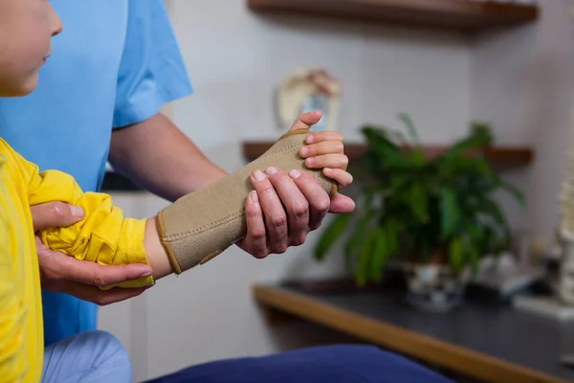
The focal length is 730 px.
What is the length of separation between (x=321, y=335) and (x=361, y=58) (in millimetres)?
838

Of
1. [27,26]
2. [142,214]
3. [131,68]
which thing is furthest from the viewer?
[142,214]

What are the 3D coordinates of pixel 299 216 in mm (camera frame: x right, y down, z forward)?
(13, 25, 720)

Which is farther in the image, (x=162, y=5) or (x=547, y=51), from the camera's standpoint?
(x=547, y=51)

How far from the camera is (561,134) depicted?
1.99 meters

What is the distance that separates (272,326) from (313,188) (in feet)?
4.71

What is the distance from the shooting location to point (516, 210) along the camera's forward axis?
84.7 inches

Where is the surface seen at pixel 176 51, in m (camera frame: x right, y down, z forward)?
(-0.17, -0.21, 1.10)

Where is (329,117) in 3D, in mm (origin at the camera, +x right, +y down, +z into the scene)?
(121, -211, 2066)

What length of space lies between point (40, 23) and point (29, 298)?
0.23 metres

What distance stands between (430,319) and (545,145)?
0.72 meters

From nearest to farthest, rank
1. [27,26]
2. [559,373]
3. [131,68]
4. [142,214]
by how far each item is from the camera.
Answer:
1. [27,26]
2. [131,68]
3. [559,373]
4. [142,214]

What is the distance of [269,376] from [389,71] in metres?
1.54

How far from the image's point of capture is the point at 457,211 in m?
1.73

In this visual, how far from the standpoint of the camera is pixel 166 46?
1084mm

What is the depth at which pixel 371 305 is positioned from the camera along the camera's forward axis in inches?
70.5

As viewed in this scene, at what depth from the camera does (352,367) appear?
0.88m

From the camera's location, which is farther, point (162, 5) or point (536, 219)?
point (536, 219)

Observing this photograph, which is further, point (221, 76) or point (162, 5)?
point (221, 76)

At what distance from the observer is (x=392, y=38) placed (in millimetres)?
2227

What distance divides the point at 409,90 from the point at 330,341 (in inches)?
31.8

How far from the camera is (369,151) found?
191 cm

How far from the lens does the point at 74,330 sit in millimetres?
917
